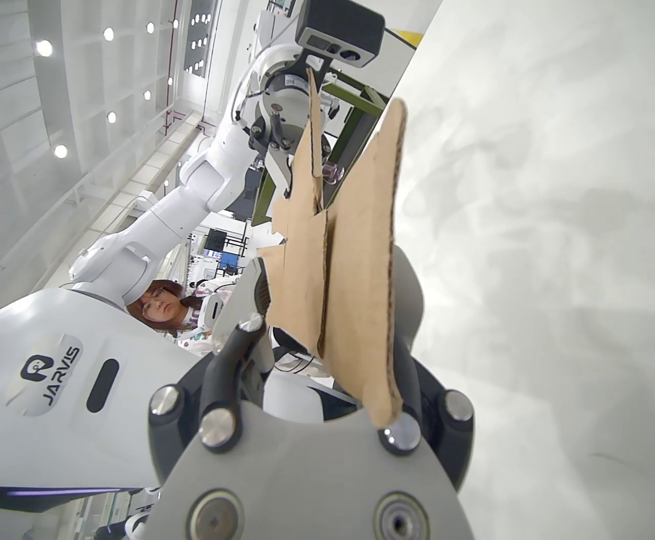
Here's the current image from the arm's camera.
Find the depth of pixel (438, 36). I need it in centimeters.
I'd say 39.4 cm.

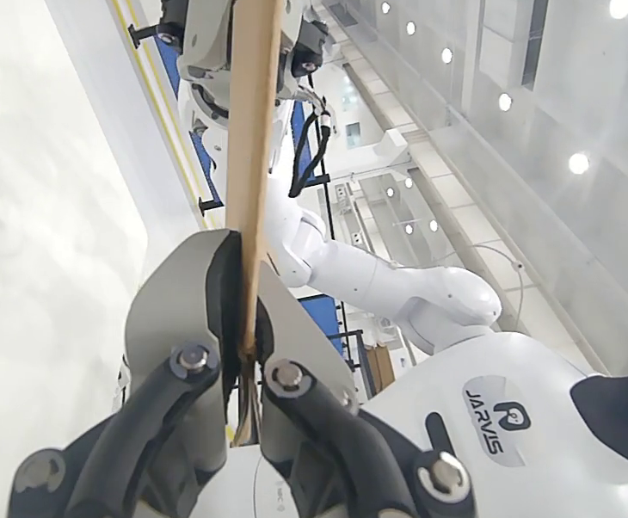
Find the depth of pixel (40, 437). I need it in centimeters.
I'd say 36.1 cm.

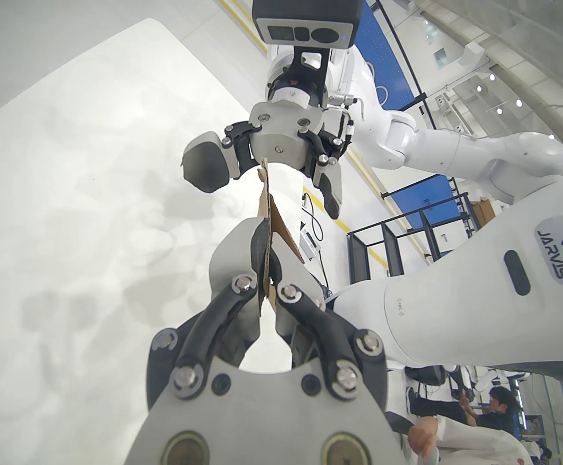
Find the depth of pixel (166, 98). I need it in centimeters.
I'd say 41.2 cm.

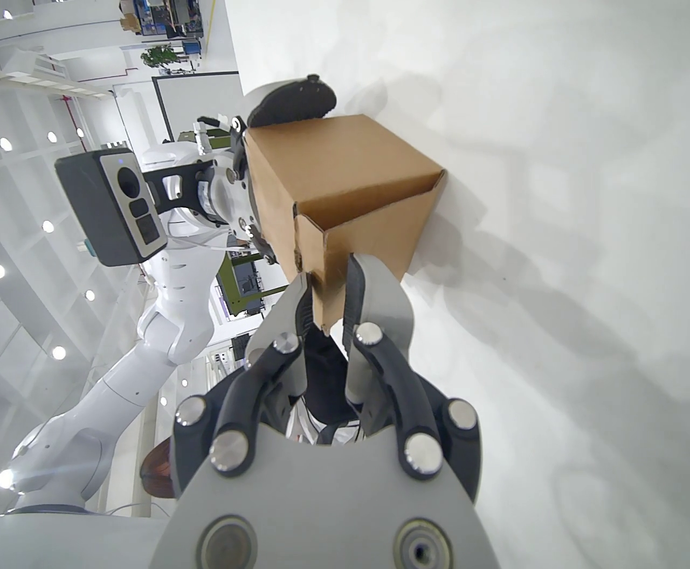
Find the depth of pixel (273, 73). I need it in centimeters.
I'd say 29.9 cm.

